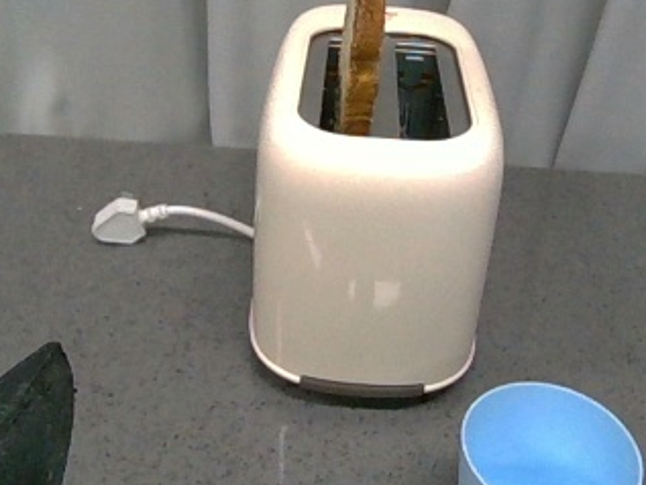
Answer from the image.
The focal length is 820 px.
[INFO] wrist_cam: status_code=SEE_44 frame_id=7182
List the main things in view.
Toaster, bread, plug and cord, blue cup, curtain
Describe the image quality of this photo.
Slightly soft and grainy
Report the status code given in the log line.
The status code is SEE_44.
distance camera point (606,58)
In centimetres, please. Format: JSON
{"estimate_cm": 64.5}
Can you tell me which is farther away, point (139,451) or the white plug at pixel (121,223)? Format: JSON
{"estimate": "white plug at pixel (121,223)"}
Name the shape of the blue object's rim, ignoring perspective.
Circular
